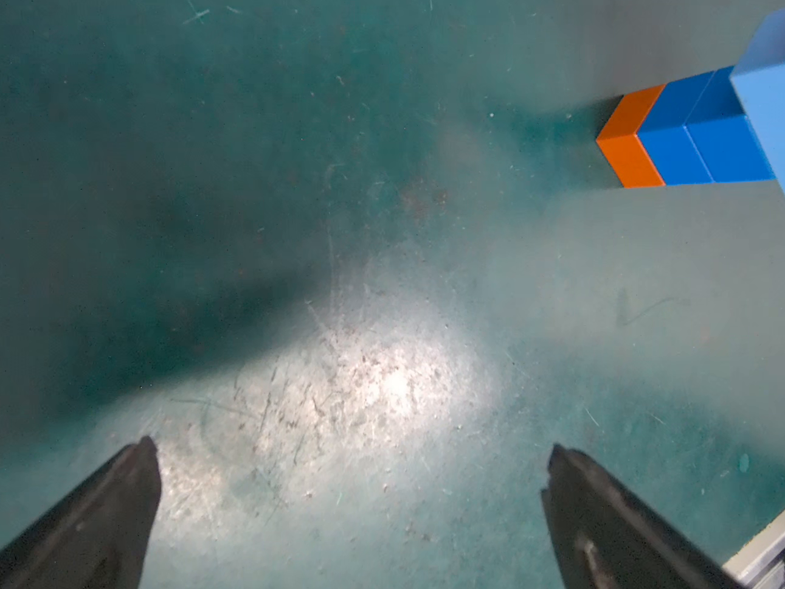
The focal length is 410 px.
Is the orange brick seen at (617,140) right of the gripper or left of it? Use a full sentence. With respect to the fingers, the orange brick seen at (617,140) is located on the right.
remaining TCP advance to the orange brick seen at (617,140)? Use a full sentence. To be level with the orange brick seen at (617,140), the gripper must still advance 12 cm.
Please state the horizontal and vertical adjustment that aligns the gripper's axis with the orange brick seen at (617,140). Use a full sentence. To line the gripper up with the orange brick seen at (617,140) in its own frame, it should move 12 cm to the right and 4 cm up.
